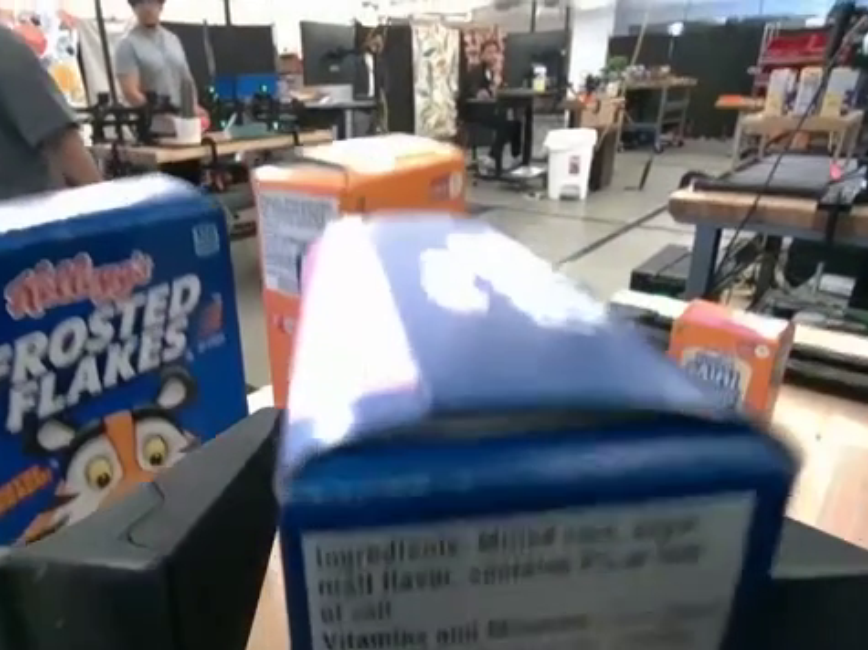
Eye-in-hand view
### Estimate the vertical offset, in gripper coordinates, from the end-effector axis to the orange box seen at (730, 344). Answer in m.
0.101 m down

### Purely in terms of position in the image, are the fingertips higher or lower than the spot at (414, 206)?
lower

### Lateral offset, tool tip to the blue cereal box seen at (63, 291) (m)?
0.077 m to the left

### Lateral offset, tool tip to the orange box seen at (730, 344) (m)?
0.260 m to the right

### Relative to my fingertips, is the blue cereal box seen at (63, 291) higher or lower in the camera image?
higher

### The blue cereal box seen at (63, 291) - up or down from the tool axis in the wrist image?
up

